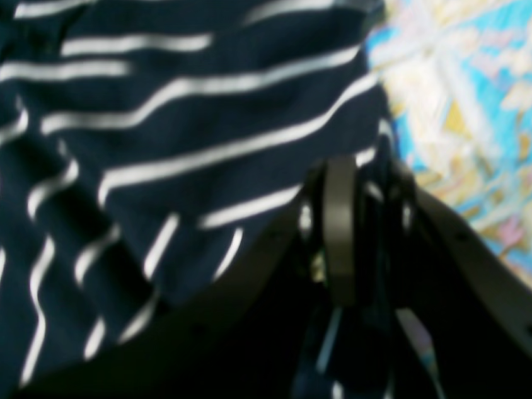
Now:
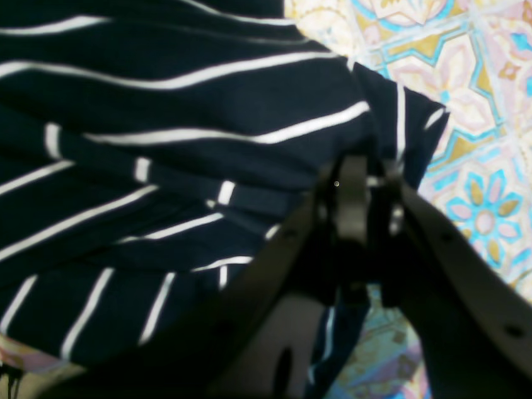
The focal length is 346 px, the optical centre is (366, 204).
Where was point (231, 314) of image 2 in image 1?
on the gripper
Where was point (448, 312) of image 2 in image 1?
on the gripper
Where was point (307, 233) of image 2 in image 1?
on the gripper
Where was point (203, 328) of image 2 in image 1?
on the gripper
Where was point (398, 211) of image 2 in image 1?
on the gripper
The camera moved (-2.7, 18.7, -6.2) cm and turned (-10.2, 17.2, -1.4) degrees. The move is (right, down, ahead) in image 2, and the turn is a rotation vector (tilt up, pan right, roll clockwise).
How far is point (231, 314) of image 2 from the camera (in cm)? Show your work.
In image 1: it moves with the camera, so can't triangulate
Estimated depth ≈ 6.1 cm
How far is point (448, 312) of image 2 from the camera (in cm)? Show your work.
In image 1: it moves with the camera, so can't triangulate
Estimated depth ≈ 7.1 cm
